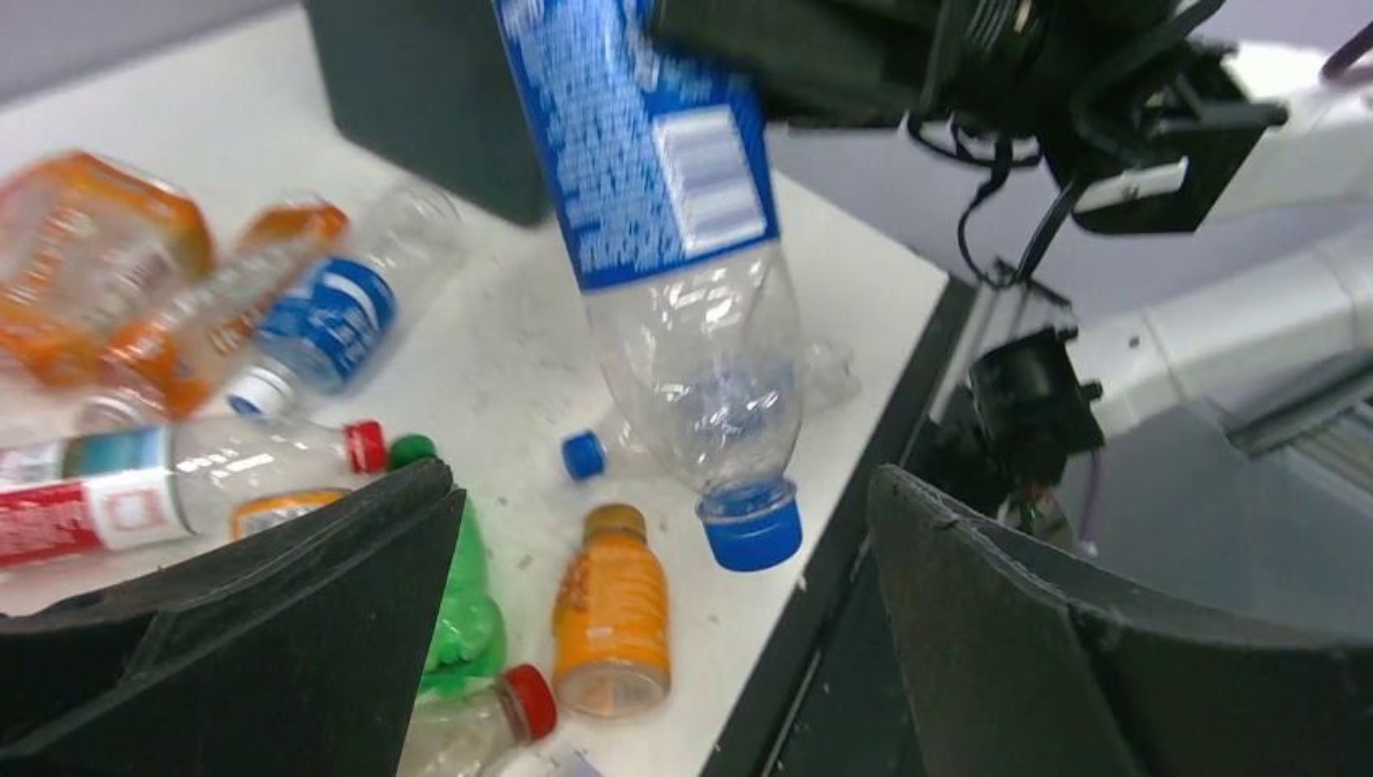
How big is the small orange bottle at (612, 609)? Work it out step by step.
Actual size ≈ 12.1 cm
Endpoints: (612, 505), (612, 717)
Apparent size = 717 − 505 = 212 px
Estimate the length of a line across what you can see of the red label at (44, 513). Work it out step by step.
Actual size ≈ 3.6 cm
Endpoints: (40, 487), (51, 558)
Apparent size = √((51 − 40)² + (558 − 487)²) = 72 px
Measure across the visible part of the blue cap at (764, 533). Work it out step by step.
Actual size ≈ 2.8 cm
Endpoints: (715, 555), (798, 519)
Apparent size = √((798 − 715)² + (555 − 519)²) = 90 px
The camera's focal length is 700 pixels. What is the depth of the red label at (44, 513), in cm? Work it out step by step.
Distance from the camera = focal length × actual size / apparent size = 700 × 3.6 / 72 = 35.0 cm
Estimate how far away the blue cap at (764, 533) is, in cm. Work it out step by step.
Distance from the camera = focal length × actual size / apparent size = 700 × 2.8 / 90 = 21.8 cm
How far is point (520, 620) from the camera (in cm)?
42.0
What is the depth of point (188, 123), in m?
0.572
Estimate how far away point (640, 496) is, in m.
0.488
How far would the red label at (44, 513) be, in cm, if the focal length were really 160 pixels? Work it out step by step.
Distance from the camera = focal length × actual size / apparent size = 160 × 3.6 / 72 = 8.0 cm
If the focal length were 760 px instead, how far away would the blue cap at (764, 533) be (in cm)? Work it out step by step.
Distance from the camera = focal length × actual size / apparent size = 760 × 2.8 / 90 = 23.6 cm
